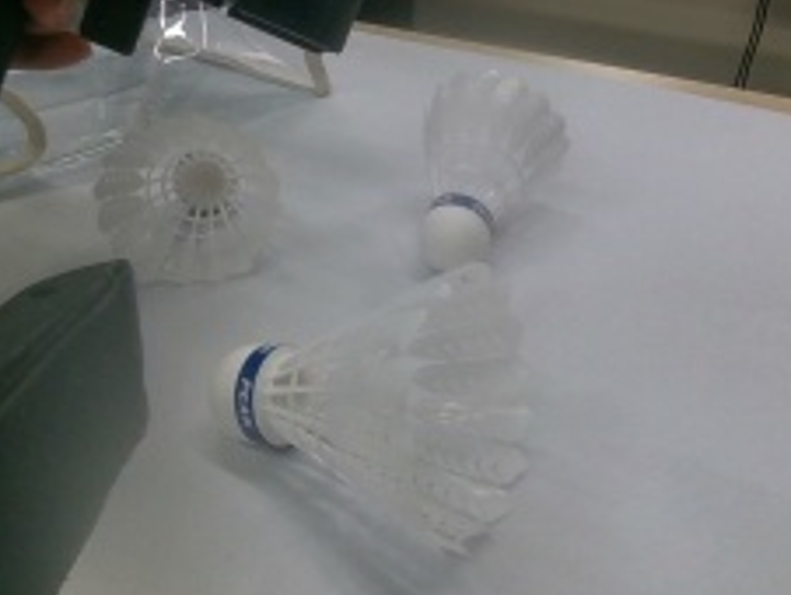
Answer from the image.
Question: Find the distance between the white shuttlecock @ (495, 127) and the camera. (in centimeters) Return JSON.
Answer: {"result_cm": 29.3}

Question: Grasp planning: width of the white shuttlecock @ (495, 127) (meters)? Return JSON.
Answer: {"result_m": 0.050}

